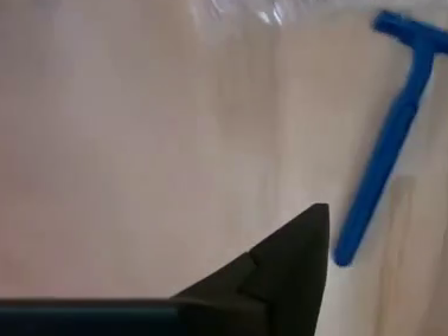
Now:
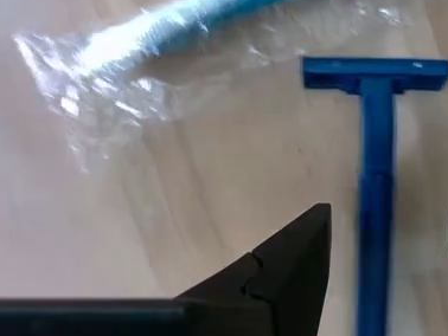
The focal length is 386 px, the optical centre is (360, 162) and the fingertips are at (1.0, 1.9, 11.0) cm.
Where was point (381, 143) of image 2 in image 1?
[417, 85]
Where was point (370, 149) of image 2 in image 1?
[409, 86]
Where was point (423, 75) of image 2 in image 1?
out of view
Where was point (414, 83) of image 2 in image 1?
[446, 49]
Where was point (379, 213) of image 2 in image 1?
[400, 132]
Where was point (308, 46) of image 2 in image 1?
[386, 2]
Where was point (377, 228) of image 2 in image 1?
[394, 141]
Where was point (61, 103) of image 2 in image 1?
out of view
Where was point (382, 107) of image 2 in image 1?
[425, 60]
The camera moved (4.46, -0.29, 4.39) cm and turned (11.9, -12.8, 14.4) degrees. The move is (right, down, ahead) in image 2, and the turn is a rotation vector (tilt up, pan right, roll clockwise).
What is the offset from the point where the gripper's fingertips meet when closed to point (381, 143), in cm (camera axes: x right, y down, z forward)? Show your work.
In image 1: (417, 85)
Lens distortion: small
Without the rotation = (417, 85) rotated by (-11.9, 12.8, -14.4) degrees = (494, 141)
Parallax in x = 494 - 381 = 113 px
Pixels from centre = 494 - 360 = 134 px
Depth = (focal length * move right - pixels from centre * move ahead) / parallax = (386 * 4.46 - 134 * 4.39) / 113 = (1721.56 - 588.26) / 113 = 1133.3 / 113 = 10.0 cm
Right of the camera = (x - centre x) * depth / focal length = (381 - 360) * 10.0 / 386 = 0.5 cm
Down from the camera = (y - centre y) * depth / focal length = (143 - 162) * 10.0 / 386 = -0.5 cm
Offset = (right, down, depth) - fingertips = (0.5, -0.5, 10.0) - (1.0, 1.9, 11.0) = (-0.5, -2.4, -1.0) cm
Between the fingers? no
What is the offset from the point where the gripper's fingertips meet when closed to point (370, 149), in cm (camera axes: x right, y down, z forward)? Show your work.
In image 1: (409, 86)
Lens distortion: small
Without the rotation = (409, 86) rotated by (-11.9, 12.8, -14.4) degrees = (487, 144)
Parallax in x = 487 - 370 = 117 px
Pixels from centre = 487 - 360 = 127 px
Depth = (focal length * move right - pixels from centre * move ahead) / parallax = (386 * 4.46 - 127 * 4.39) / 117 = (1721.56 - 557.53) / 117 = 1164.03 / 117 = 9.9 cm
Right of the camera = (x - centre x) * depth / focal length = (370 - 360) * 9.9 / 386 = 0.3 cm
Down from the camera = (y - centre y) * depth / focal length = (149 - 162) * 9.9 / 386 = -0.3 cm
Offset = (right, down, depth) - fingertips = (0.3, -0.3, 9.9) - (1.0, 1.9, 11.0) = (-0.7, -2.2, -1.1) cm
Between the fingers? no
